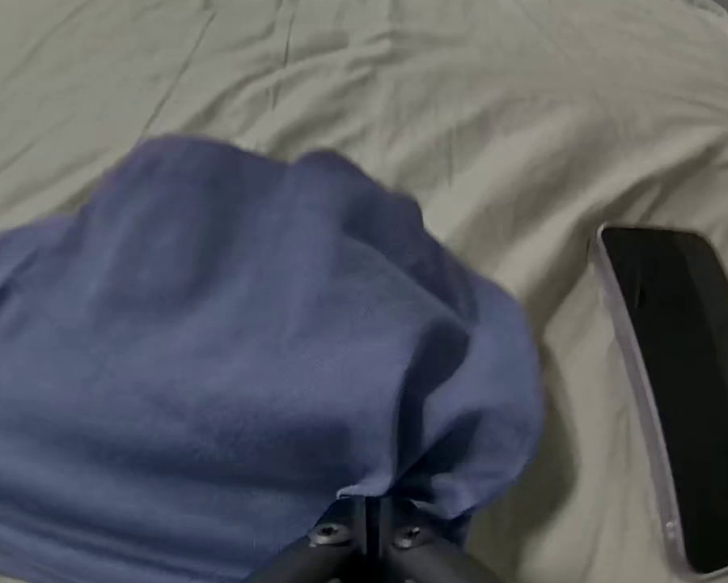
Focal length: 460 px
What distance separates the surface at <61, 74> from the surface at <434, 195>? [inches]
13.1 inches
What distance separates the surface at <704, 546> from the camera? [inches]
4.7 inches
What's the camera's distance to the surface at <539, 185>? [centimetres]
22.6 centimetres
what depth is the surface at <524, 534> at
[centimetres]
13.2 centimetres
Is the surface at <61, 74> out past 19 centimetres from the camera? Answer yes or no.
Yes
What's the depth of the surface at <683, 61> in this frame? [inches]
13.4 inches
